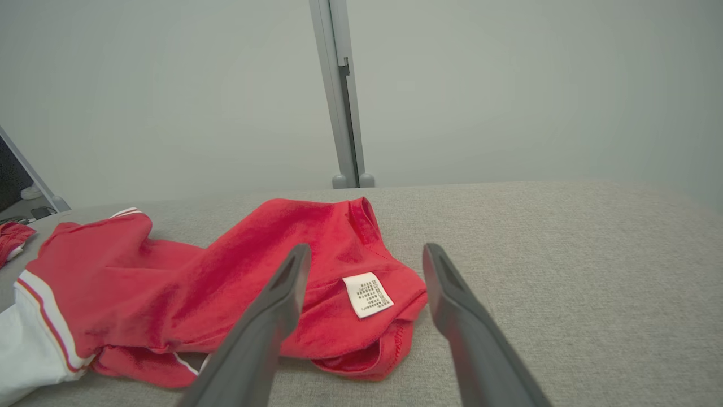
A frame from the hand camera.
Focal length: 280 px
(1) Judging from the image, how far is the spot at pixel column 143, row 197 from the spot at pixel column 152, row 25 (meters)?
Solution: 0.499 meters
(2) Find the distance between the spot at pixel column 626, row 311 and the camera. (Unit: meters)
Solution: 0.195 meters
(3) Which is nearer to us in this shot, the spot at pixel column 143, row 197 or the spot at pixel column 152, row 25?
Solution: the spot at pixel column 152, row 25
(4) dist the spot at pixel column 632, row 32 to the spot at pixel column 626, row 311 (meters)?
Solution: 0.607 meters
(5) Which one is more distant from the lens: the spot at pixel column 111, row 327 or the spot at pixel column 591, row 261?
Solution: the spot at pixel column 591, row 261
(6) Distance of the spot at pixel column 632, row 32 from the lens (meters)?
Solution: 0.489 meters
(7) Depth reading at the spot at pixel column 554, row 114 (meters)?
Solution: 0.592 meters
(8) Please give distance of the spot at pixel column 111, row 327 from the spot at pixel column 591, row 261. (Unit: meters)
Solution: 0.363 meters
